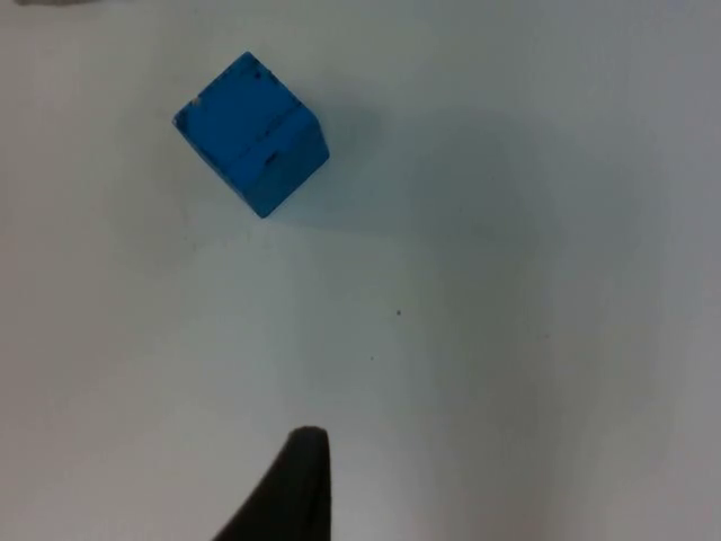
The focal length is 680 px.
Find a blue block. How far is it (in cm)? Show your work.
Position in the image: (254, 132)
Edges: (210, 84), (302, 183)
Apparent span = √((302 - 210)² + (183 - 84)²) = 135 px
Actual span ≈ 6.6 cm
Depth = focal length · actual span / apparent span = 680 · 6.6 / 135 = 33.2 cm
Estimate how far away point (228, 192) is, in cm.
36.1
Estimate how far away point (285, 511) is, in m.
0.089
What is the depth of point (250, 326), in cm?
34.6
